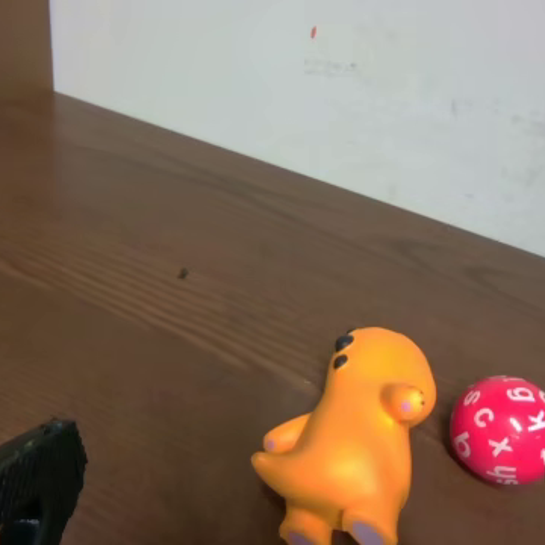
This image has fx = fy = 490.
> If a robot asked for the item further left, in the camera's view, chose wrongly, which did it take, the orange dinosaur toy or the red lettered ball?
the red lettered ball
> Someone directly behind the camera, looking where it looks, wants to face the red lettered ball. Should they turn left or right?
right
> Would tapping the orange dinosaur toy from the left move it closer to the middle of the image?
no
